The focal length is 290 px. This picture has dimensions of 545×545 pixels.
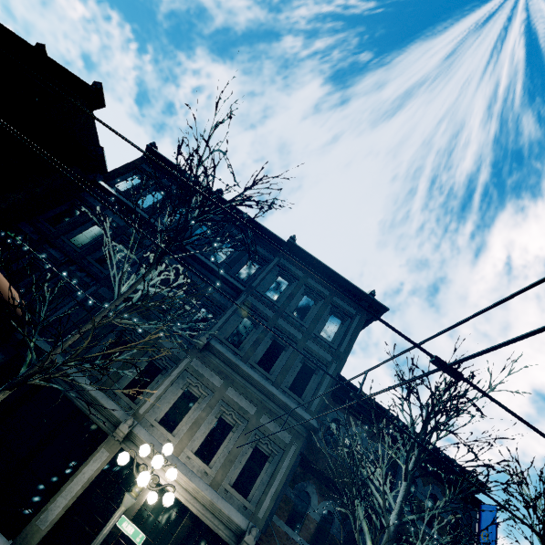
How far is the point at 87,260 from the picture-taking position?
42.1ft

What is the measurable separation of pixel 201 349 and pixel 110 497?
16.3 ft

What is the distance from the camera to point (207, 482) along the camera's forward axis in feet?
31.6

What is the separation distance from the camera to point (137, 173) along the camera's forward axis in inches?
644

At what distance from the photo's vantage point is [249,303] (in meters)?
13.4

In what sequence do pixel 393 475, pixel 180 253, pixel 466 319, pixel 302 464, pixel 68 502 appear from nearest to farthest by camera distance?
pixel 466 319
pixel 68 502
pixel 302 464
pixel 393 475
pixel 180 253

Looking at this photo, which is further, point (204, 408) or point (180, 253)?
point (180, 253)

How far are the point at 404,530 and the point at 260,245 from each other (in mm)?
13054

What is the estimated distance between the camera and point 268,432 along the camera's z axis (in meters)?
10.8

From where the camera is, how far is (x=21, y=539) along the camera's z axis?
25.3 feet

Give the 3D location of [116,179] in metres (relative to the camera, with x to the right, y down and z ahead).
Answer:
(-8.57, -5.10, 15.81)

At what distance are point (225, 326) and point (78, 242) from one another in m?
7.79

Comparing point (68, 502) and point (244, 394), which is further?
point (244, 394)

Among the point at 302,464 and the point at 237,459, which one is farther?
the point at 302,464

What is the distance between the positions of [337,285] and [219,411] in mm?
8245

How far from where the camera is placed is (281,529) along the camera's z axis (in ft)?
31.9

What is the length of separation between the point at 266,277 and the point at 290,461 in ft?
25.3

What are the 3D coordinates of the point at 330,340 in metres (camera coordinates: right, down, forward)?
(2.68, 3.21, 13.77)

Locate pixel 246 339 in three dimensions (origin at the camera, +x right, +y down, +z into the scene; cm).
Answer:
(-114, 287, 1261)

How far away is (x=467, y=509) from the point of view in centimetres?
663

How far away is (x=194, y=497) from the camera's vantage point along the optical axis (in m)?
9.13

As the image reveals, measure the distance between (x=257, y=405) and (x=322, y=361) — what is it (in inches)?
136

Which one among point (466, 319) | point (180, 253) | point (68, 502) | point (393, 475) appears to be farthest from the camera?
point (180, 253)
